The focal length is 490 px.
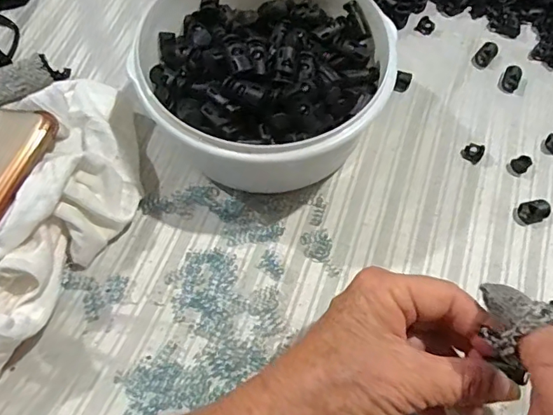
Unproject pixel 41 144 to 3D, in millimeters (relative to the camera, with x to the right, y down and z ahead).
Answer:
(-142, -39, 308)

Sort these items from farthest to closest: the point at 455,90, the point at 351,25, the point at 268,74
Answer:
1. the point at 455,90
2. the point at 351,25
3. the point at 268,74

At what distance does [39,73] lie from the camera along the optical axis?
0.36 meters

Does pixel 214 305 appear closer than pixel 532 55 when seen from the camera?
Yes

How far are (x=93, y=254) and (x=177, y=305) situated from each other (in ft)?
0.20

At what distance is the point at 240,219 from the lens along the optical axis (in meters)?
0.33

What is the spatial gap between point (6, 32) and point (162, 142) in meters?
0.16

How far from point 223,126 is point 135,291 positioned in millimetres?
118

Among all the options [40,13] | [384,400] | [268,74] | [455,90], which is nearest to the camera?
[384,400]

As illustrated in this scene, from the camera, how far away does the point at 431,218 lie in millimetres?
332

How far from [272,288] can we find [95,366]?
111 millimetres

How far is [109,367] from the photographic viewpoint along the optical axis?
29.3 centimetres

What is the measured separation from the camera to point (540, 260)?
319 mm

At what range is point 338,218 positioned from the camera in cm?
33.2

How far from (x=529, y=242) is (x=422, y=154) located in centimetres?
9.6

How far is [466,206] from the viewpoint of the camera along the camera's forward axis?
0.34 m

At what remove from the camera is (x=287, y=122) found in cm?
28.3

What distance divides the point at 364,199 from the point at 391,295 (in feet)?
0.40

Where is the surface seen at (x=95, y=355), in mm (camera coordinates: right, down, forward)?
(-104, 86, 297)

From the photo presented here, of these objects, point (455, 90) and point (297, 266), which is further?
point (455, 90)

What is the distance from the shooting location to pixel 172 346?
0.979ft

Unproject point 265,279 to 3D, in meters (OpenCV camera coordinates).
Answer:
(-0.006, 0.046, 0.315)

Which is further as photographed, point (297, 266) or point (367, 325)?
point (297, 266)
